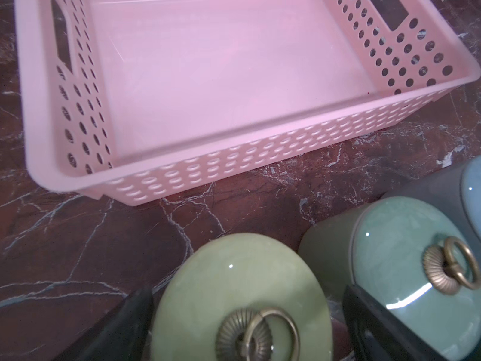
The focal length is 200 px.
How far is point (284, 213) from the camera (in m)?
0.197
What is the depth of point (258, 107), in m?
0.229
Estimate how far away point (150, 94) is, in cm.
21.0
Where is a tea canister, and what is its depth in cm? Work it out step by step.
Location: (234, 275)
Edges: (162, 296), (325, 296)
Size in the image = 325 − 162 = 163 px
True size ≈ 7.1 cm
Depth = focal length × true size / size in the image = 200 × 7.1 / 163 = 8.7 cm
